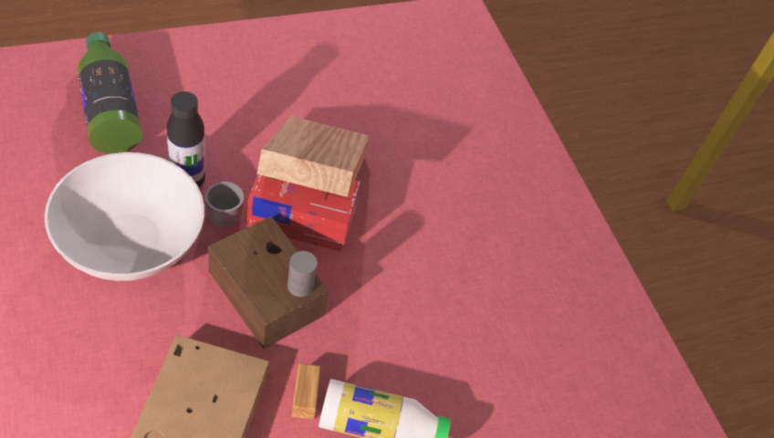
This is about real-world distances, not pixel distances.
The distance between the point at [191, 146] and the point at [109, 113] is 12cm.
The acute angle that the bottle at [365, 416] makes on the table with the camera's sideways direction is 11°.
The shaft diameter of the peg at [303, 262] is 3cm.
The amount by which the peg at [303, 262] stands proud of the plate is 5cm.
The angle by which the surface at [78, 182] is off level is 67°.
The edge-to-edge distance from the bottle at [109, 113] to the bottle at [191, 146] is 5cm.
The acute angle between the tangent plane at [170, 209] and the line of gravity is 51°.
